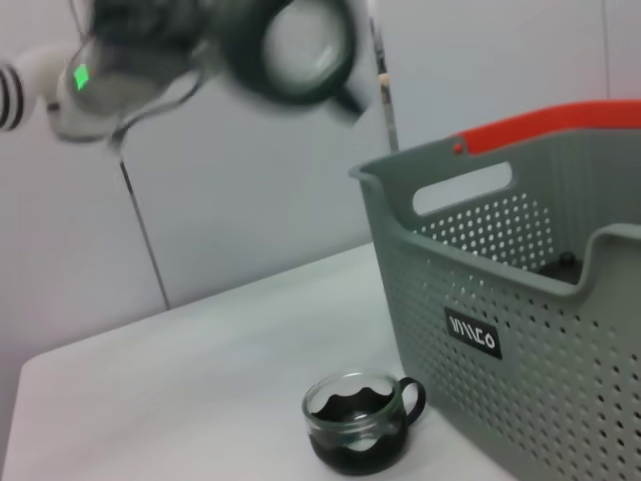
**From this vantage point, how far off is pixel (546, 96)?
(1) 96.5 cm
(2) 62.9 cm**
1

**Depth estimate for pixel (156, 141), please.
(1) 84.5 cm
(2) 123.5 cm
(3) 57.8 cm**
1

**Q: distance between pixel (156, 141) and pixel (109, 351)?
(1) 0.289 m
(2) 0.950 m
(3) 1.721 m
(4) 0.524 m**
1

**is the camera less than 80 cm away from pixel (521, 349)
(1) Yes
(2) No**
1

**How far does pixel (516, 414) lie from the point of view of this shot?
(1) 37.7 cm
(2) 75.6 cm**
1

